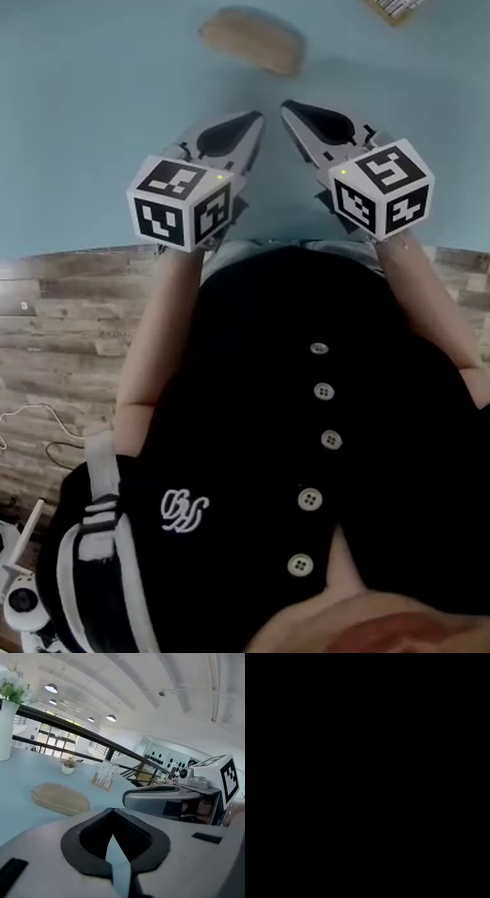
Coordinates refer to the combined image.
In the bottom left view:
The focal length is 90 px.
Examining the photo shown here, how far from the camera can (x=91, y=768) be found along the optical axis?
2.148ft

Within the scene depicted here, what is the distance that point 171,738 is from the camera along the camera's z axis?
12.225 feet

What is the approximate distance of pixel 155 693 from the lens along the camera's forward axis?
2.69 metres

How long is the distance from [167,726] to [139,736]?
5.095ft

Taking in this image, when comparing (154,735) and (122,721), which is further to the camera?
(122,721)

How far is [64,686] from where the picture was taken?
2.72 m

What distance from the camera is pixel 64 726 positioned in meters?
0.52

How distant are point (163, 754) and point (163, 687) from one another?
3674 mm

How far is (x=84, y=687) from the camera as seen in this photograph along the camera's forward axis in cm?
299.9

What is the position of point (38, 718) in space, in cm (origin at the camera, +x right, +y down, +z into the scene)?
(-55.9, -37.3, 37.5)

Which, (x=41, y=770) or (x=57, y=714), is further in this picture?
(x=57, y=714)

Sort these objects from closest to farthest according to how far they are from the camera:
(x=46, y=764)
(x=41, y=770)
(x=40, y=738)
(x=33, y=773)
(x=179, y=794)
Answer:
(x=179, y=794)
(x=33, y=773)
(x=41, y=770)
(x=46, y=764)
(x=40, y=738)

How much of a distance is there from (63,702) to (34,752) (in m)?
6.30

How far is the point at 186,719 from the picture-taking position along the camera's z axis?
318.1 cm

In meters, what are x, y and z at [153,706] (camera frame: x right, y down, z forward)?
(1.585, -3.248, 3.536)

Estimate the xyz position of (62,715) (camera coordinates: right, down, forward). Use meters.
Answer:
(-4.039, -4.035, 4.453)

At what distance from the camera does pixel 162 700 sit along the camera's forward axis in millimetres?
2946

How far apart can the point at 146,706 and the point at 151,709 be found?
0.30 metres

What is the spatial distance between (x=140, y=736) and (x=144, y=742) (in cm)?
82.7

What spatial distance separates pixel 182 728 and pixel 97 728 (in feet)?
18.06

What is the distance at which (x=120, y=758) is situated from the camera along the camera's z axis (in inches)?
131.31

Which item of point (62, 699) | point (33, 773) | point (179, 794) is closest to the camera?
point (179, 794)

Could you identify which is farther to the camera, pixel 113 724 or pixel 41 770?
pixel 113 724
